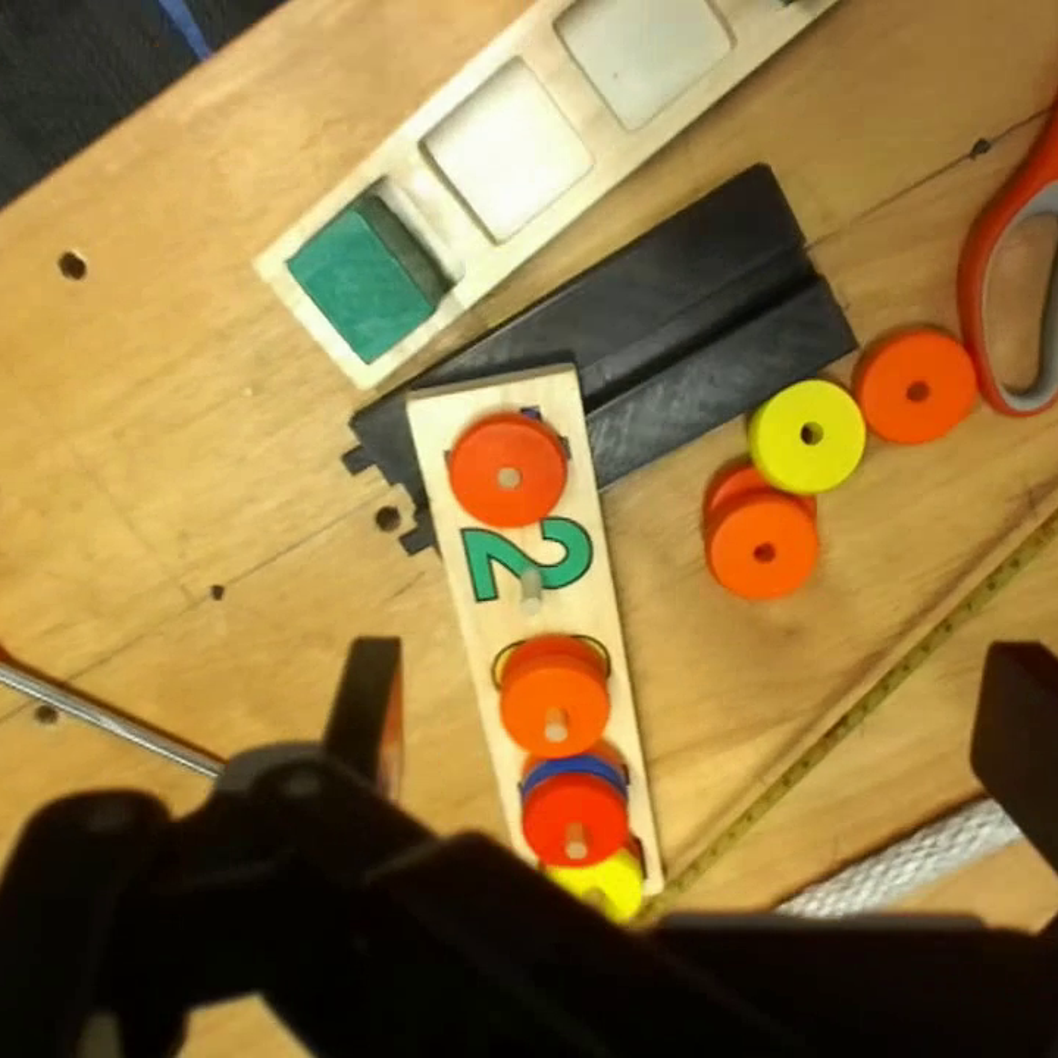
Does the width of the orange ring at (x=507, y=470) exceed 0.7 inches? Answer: yes
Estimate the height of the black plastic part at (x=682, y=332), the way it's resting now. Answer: approx. 0.6 inches
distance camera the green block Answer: approx. 12.0 inches
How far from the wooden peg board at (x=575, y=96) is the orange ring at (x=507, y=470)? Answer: approx. 4.4 inches
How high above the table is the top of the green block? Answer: approx. 1.7 inches
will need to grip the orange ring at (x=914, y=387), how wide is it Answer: approx. 1.4 inches
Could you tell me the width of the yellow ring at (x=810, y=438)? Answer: approx. 1.4 inches
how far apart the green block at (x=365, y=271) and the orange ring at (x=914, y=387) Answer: approx. 7.0 inches
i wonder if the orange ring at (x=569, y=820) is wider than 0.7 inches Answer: yes
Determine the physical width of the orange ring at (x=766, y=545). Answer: approx. 1.4 inches
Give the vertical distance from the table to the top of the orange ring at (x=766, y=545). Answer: approx. 0.9 inches
